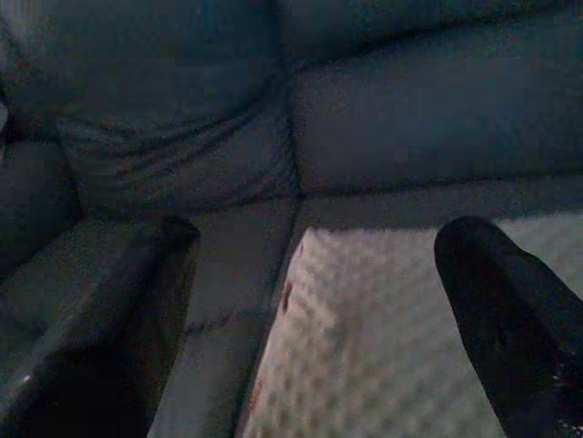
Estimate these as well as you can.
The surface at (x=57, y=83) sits 71.7 centimeters from the camera.
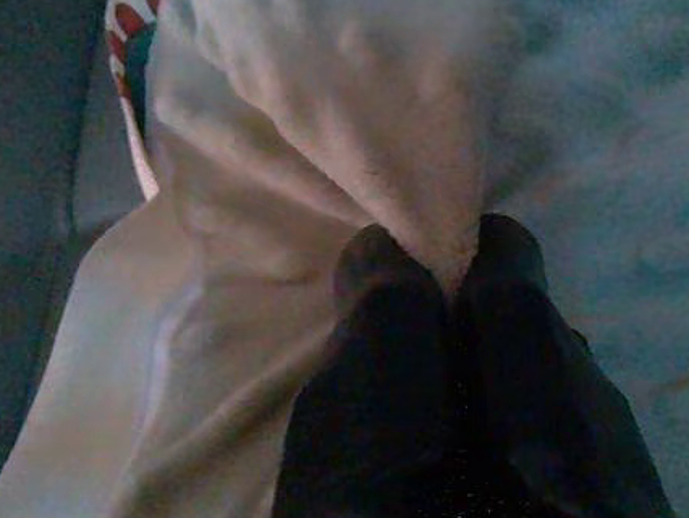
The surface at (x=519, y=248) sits 8.1 centimeters from the camera.
